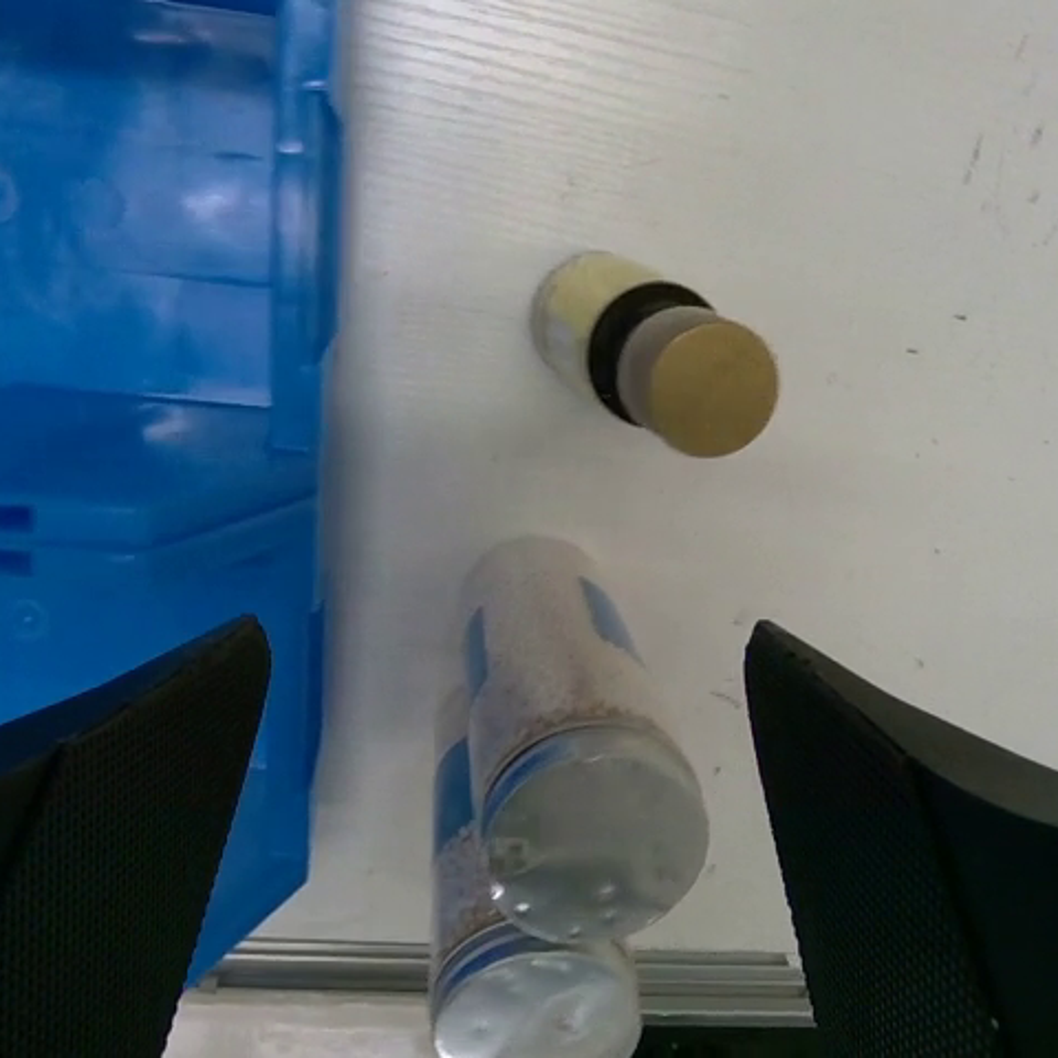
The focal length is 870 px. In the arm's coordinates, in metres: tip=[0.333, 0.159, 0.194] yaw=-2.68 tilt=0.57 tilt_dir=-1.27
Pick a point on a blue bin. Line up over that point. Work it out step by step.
Blue bin: at (87, 188)
Spot straight below the gripper: (474, 429)
Gap right in the picture ~ -0.124 m
Gap up in the picture ~ 0.083 m
Picture right, in the arm's axes = (cos(yaw), sin(yaw)) = (cos(-2.68), sin(-2.68)) = (-0.895, -0.445)
Picture up, in the arm's axes = (-sin(yaw), cos(yaw)) = (0.445, -0.895)
Move = gap right * picture right + gap up * picture up = -0.124 * (-0.895, -0.445) + 0.083 * (0.445, -0.895) = (0.148, -0.019) m
New position = tip + move = (0.333, 0.159) + (0.148, -0.019) = (0.481, 0.140) m
Distance to move = sqrt(0.148**2 + (-0.019)**2) = 0.149 m
Lined up before the move (within 0.02 m)? 0.149 >= 0.02, so no
